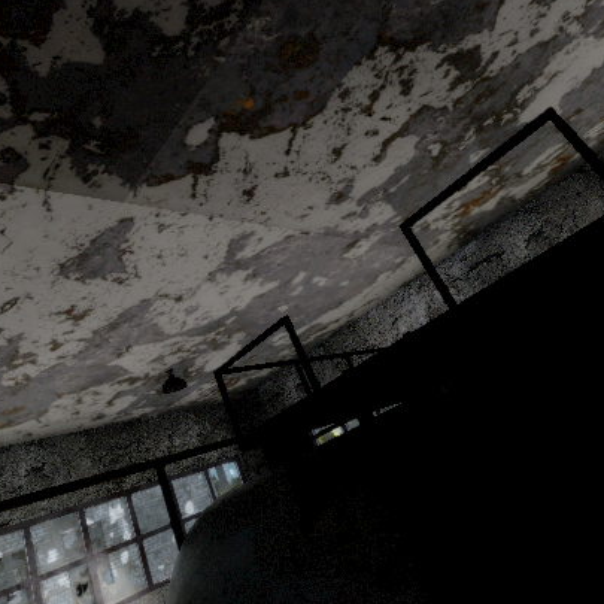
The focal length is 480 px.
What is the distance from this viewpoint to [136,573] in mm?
33944

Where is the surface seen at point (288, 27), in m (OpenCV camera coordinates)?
(-0.13, -2.50, 4.23)

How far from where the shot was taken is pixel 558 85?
23.5ft

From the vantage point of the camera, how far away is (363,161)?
6743 mm

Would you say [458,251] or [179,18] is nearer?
[179,18]

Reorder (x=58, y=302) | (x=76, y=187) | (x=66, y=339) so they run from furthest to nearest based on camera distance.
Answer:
(x=66, y=339) > (x=58, y=302) > (x=76, y=187)

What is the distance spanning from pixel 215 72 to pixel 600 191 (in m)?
9.12

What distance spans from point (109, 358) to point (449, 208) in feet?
24.0

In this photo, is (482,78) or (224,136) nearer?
(224,136)

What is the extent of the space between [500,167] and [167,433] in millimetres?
11486

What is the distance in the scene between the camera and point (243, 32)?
13.3 ft

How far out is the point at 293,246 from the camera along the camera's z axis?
819 centimetres

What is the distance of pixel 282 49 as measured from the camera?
14.5 ft

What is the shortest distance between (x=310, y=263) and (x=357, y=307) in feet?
13.8

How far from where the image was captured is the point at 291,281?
9509mm

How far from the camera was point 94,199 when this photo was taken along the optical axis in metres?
5.10

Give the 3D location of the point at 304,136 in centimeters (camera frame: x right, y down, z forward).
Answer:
(2, -201, 570)

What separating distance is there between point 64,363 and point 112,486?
218 inches

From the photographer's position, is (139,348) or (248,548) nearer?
(248,548)

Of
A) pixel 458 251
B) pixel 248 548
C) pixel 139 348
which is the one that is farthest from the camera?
pixel 458 251

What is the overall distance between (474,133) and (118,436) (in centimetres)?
1172

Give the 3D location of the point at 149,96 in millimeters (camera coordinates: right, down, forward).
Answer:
(-1407, -1907, 4223)

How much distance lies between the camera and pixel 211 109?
4.69m
